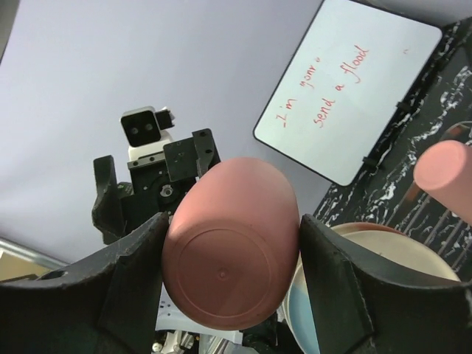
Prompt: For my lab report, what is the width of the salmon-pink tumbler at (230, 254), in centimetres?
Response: 5.5

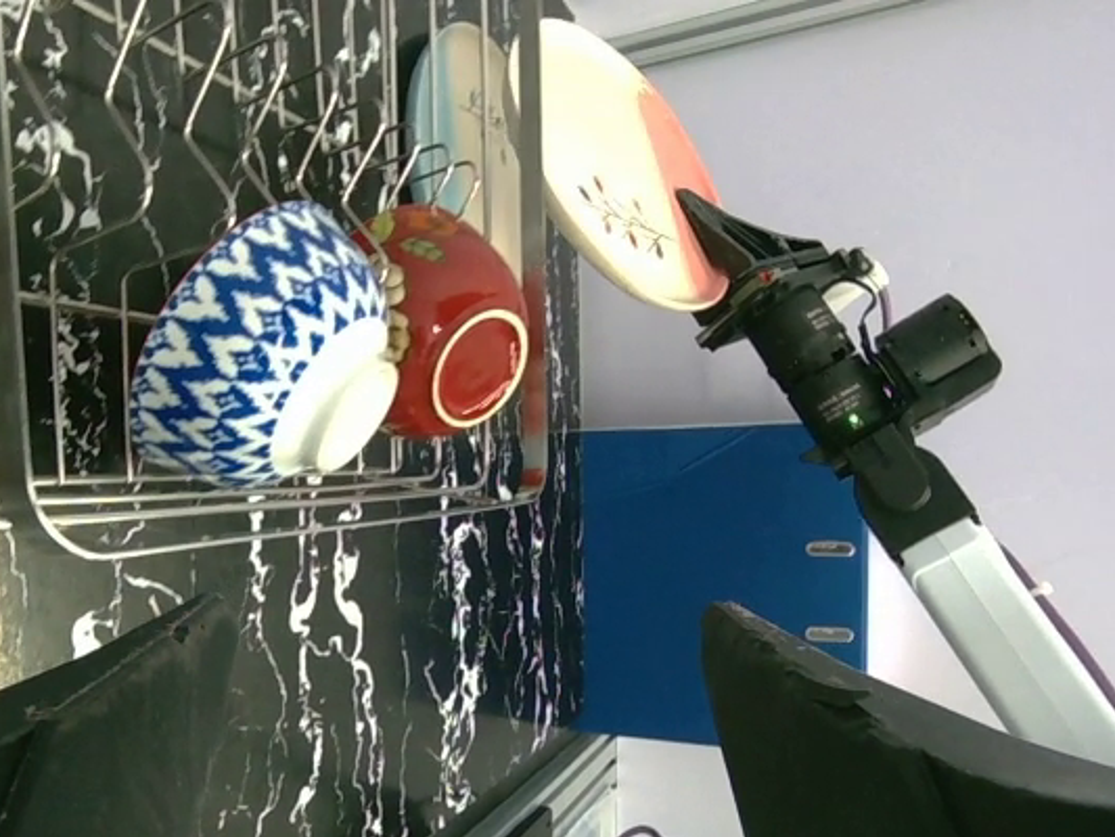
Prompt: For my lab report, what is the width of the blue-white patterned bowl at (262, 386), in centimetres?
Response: 8.7

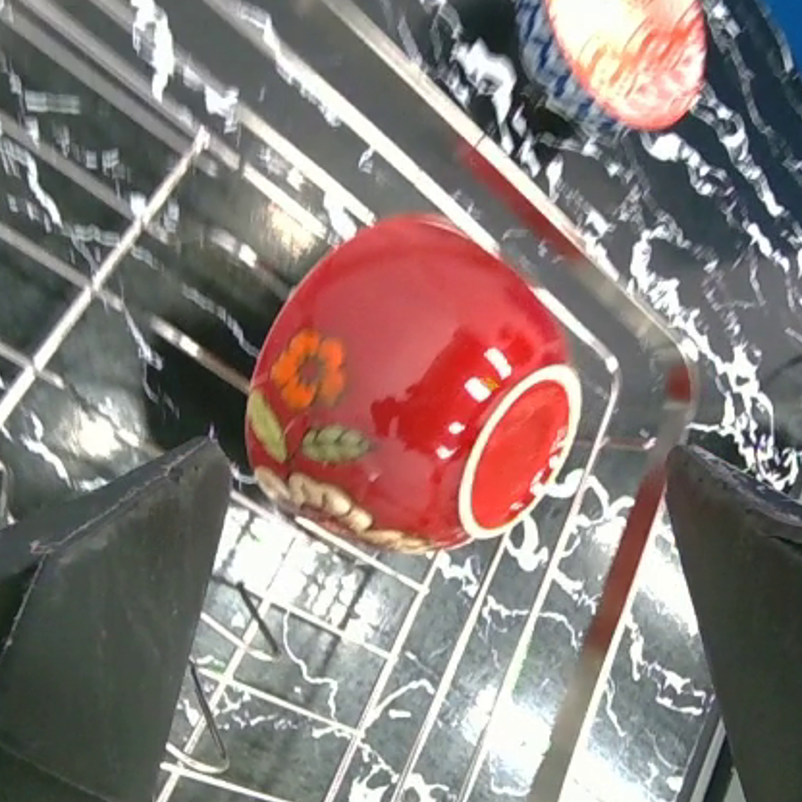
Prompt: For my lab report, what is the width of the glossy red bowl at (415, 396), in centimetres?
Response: 9.8

